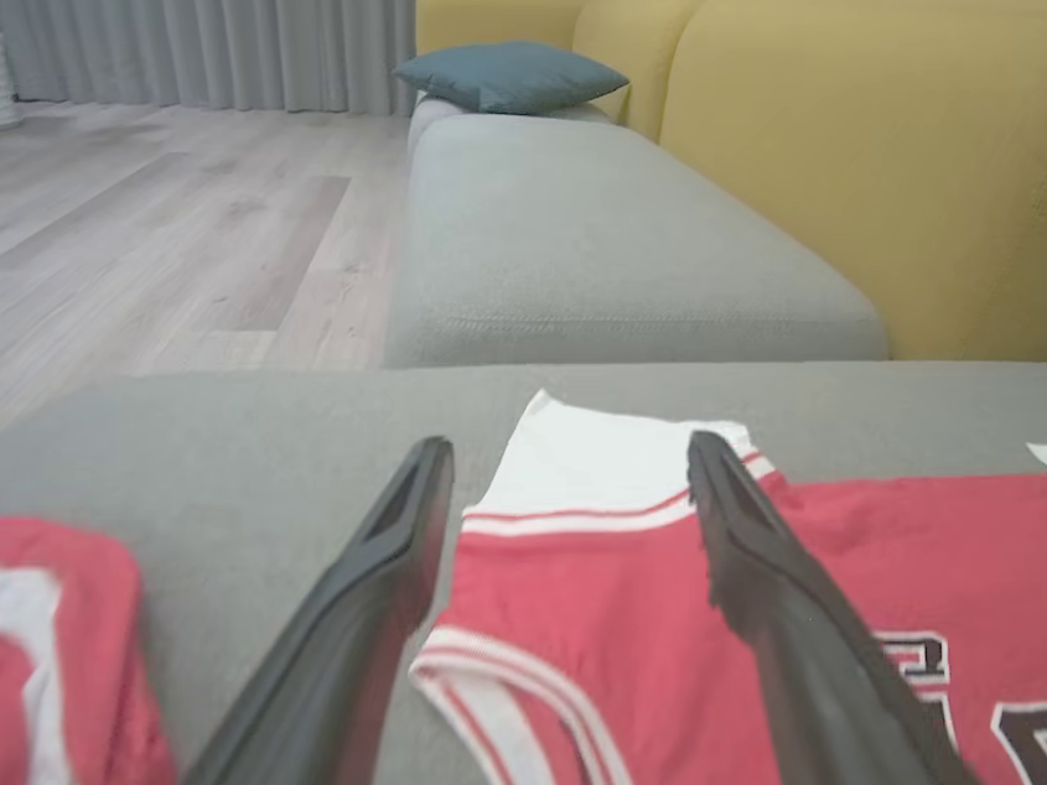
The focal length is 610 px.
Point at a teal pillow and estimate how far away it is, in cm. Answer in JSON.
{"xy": [502, 78], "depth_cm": 151.4}
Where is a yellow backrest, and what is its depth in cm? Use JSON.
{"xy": [1004, 140], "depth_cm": 59.1}
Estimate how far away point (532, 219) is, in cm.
75.8
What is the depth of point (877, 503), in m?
0.317
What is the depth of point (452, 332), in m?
0.592
